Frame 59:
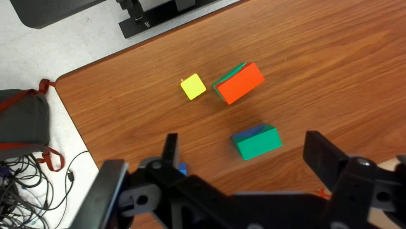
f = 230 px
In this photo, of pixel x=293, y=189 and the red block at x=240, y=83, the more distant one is pixel x=293, y=189.
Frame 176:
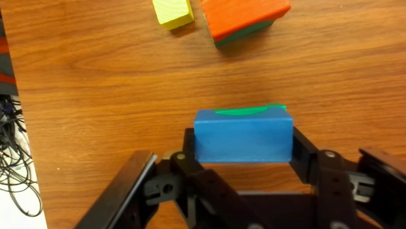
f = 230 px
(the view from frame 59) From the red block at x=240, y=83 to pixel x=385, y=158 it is 0.313 m.
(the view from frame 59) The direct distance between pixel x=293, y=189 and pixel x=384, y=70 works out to 0.248 m.
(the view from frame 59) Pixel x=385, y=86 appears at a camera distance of 0.385 m.
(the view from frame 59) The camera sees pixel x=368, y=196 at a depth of 0.085 m.
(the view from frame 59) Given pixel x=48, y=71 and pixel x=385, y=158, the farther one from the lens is pixel x=48, y=71.
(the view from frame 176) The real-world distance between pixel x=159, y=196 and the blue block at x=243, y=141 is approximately 0.063 m.
